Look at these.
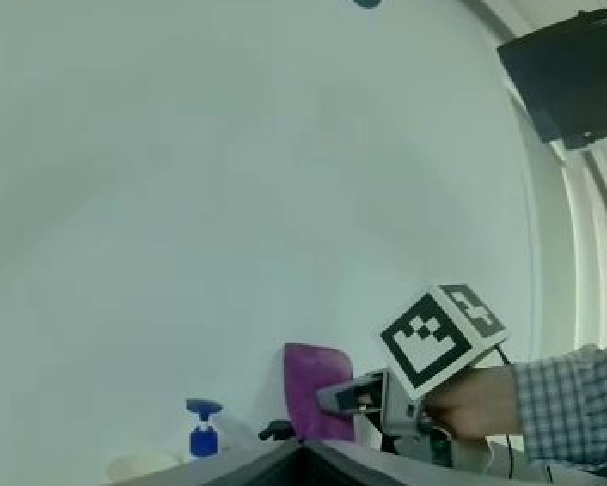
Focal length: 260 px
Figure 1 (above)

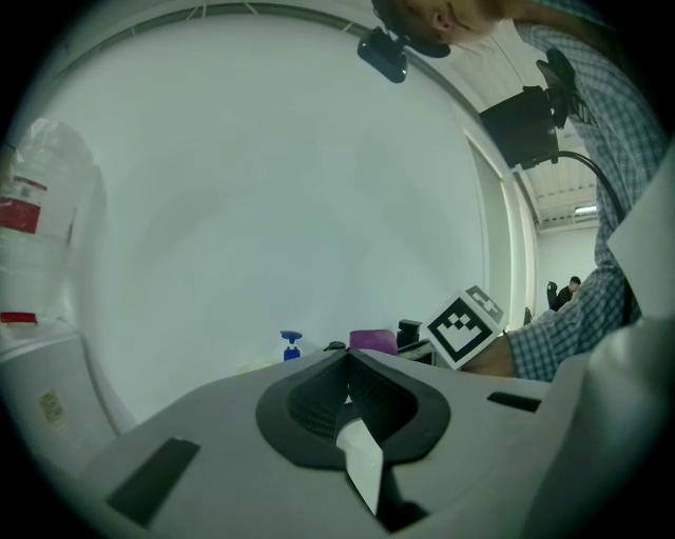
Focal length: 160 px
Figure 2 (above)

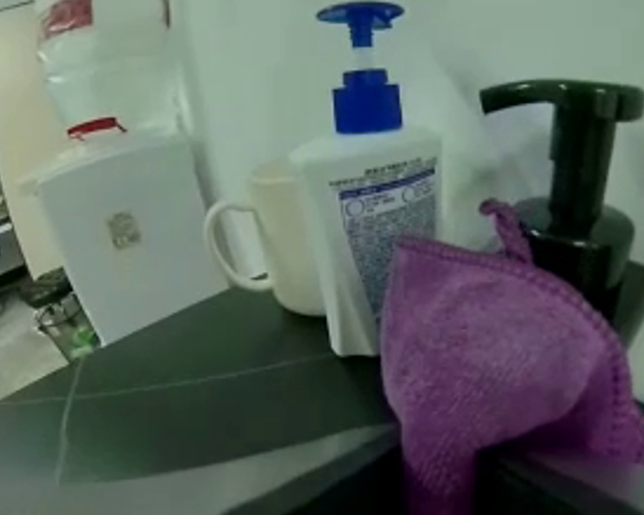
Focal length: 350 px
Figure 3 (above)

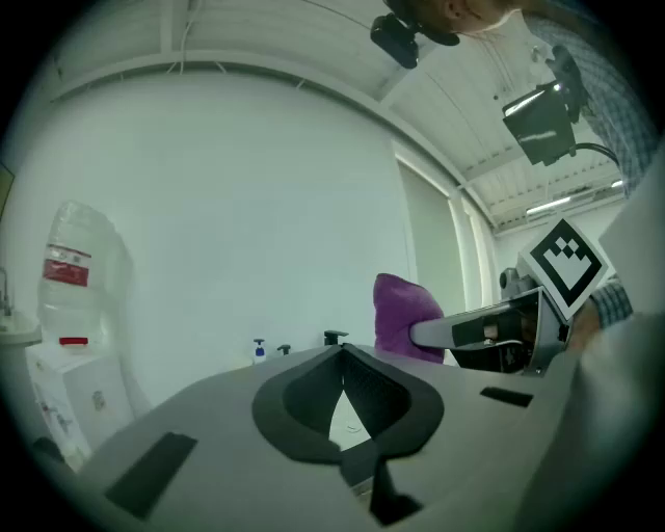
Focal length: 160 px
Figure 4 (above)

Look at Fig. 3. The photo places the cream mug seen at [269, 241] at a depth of 220 mm.
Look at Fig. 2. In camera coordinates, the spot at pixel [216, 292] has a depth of 268 mm.
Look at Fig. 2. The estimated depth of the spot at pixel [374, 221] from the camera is 402 mm.
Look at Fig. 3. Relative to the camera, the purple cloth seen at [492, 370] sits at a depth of 80 mm.
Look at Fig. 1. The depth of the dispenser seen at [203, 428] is 216 mm.
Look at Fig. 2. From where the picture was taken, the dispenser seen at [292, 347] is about 279 mm away.
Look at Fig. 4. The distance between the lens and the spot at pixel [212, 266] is 508 mm.
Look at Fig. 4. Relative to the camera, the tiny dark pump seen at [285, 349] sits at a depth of 557 mm.
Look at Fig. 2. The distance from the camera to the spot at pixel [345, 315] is 366 mm.
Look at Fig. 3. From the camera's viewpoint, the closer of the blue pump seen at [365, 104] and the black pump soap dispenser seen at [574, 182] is the black pump soap dispenser.
